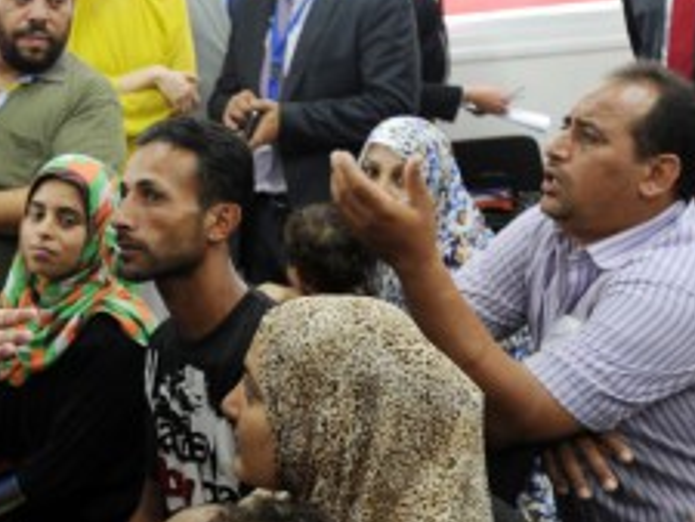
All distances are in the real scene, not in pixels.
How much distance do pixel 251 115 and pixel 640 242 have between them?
1.91 m

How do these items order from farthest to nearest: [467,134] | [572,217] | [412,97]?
[467,134] → [412,97] → [572,217]

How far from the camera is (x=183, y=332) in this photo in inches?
110

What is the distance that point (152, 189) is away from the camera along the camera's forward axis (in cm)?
287

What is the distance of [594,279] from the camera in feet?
8.61

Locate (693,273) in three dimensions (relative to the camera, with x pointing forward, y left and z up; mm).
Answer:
(2447, -495, -19)

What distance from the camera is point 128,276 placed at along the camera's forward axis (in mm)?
2917

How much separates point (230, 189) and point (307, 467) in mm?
890

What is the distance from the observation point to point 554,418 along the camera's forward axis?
7.82 feet

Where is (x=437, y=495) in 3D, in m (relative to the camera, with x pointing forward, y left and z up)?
(2.02, -0.11, -0.28)

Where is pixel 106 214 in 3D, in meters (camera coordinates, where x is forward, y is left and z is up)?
(3.02, 0.44, 0.09)

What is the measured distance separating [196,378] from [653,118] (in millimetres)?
819

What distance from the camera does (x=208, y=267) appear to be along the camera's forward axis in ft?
9.25

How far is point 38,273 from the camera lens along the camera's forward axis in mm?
3011

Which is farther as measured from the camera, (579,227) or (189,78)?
(189,78)

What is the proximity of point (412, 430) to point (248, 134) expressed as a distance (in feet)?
7.83

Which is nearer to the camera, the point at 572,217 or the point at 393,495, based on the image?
the point at 393,495

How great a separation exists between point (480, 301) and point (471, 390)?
0.82m

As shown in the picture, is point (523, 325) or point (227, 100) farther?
point (227, 100)

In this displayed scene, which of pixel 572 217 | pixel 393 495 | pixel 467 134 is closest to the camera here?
pixel 393 495

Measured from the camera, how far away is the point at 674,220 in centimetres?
260

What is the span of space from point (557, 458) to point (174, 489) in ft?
2.13

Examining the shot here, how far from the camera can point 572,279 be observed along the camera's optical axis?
268cm
